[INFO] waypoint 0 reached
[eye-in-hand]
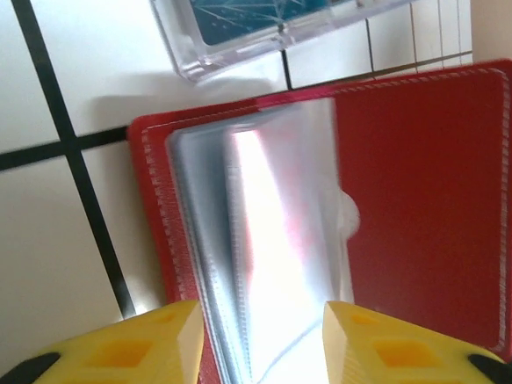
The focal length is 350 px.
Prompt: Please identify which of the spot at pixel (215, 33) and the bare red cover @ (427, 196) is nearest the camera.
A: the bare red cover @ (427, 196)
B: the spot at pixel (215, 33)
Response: B

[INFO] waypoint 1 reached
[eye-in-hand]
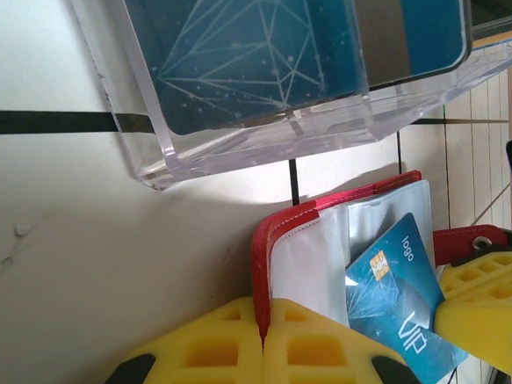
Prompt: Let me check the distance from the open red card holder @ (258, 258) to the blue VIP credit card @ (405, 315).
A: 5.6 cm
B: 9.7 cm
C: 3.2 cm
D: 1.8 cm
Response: B

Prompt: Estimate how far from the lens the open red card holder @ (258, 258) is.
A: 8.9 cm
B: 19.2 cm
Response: A

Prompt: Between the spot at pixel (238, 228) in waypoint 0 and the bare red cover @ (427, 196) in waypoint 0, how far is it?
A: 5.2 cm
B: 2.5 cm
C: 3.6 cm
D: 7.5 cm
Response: D

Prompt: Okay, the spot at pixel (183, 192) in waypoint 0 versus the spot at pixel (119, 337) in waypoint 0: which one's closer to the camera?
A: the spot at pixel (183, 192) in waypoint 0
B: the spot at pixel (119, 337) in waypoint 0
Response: B

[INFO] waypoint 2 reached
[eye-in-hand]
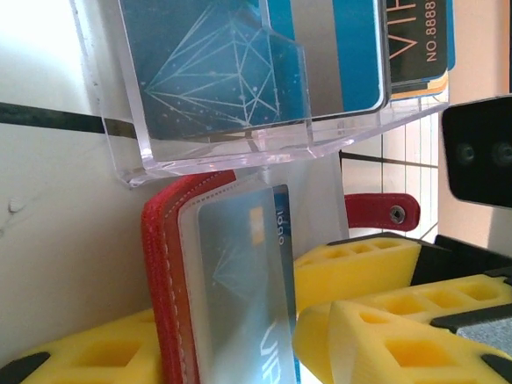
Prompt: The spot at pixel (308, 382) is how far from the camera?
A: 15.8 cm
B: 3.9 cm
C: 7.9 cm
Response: A

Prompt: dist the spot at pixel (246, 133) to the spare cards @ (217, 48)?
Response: 2.0 cm.

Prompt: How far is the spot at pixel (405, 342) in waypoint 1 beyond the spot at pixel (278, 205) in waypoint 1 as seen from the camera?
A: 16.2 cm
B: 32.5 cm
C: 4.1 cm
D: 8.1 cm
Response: C

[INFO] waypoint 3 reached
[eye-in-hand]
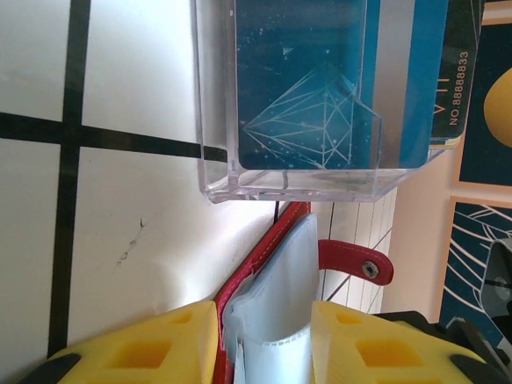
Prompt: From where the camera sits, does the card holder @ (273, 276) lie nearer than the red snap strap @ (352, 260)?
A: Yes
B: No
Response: A

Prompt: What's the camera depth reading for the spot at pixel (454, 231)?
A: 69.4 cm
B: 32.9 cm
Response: A

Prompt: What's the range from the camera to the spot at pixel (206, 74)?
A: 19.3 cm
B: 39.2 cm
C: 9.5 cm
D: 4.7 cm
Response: C

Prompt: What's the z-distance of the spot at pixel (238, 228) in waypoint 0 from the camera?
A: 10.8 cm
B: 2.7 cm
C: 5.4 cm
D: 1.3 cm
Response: A

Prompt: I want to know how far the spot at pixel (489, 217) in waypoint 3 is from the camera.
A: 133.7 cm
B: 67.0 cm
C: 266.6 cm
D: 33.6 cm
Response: B

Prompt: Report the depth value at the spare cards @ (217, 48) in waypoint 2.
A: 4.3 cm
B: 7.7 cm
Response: B

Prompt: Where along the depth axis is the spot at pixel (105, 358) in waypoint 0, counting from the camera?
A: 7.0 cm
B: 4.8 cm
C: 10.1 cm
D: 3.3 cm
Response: A

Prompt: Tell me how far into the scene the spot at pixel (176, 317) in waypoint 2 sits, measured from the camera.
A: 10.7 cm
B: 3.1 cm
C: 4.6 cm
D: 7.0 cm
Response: D

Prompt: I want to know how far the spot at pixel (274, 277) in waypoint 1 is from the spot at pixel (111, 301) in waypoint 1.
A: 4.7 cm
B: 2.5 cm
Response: A

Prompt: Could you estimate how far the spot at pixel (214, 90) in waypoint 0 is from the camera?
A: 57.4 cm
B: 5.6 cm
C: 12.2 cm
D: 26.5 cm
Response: C

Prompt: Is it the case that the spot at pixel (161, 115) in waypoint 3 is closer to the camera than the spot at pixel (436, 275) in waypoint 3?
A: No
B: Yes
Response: B

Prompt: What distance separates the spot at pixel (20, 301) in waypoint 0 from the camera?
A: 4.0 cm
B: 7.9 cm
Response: B

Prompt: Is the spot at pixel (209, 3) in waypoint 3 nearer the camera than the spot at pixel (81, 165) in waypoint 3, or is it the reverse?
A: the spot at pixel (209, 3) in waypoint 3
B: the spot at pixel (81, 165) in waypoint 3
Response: B

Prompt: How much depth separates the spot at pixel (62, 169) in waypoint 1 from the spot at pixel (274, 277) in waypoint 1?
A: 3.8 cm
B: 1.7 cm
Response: A

